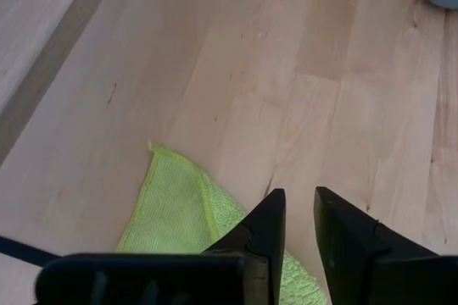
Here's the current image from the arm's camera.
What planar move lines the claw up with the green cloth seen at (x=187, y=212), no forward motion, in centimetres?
left by 7.7, down by 6.6
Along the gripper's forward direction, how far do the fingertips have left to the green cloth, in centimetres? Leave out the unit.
9.9
